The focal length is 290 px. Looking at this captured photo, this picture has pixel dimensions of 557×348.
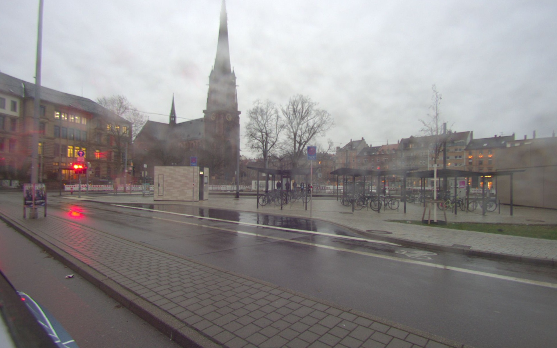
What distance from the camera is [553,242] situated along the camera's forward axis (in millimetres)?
7967

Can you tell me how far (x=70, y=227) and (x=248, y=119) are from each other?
182 ft

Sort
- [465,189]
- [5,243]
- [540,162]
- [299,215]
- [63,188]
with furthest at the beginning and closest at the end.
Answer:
1. [63,188]
2. [465,189]
3. [540,162]
4. [299,215]
5. [5,243]

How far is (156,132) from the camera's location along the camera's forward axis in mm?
75114

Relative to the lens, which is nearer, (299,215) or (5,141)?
(299,215)

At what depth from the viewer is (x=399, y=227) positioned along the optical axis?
10.5 metres

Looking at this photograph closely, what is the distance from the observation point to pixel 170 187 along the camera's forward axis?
77.1 ft

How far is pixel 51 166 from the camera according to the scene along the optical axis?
2690 inches

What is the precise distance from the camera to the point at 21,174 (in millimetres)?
58401

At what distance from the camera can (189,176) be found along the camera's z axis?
2331 cm

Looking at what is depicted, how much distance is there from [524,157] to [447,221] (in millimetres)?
13524

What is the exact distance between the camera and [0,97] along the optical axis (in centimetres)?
5977

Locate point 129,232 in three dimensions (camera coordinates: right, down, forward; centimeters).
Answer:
(-1970, 793, 3950)

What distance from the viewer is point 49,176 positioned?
57.8 m

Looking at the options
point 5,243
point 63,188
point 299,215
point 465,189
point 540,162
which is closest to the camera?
point 5,243

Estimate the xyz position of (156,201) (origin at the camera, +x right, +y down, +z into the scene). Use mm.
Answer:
(-9604, 2292, 23578)

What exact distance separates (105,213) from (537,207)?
28.3 meters

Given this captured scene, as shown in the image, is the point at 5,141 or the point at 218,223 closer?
the point at 218,223

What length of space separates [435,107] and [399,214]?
634 cm

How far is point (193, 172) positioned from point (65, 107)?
222 ft

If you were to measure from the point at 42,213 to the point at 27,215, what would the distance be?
30.4 inches

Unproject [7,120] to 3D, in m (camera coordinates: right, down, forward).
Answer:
(-56.32, -10.80, 61.03)
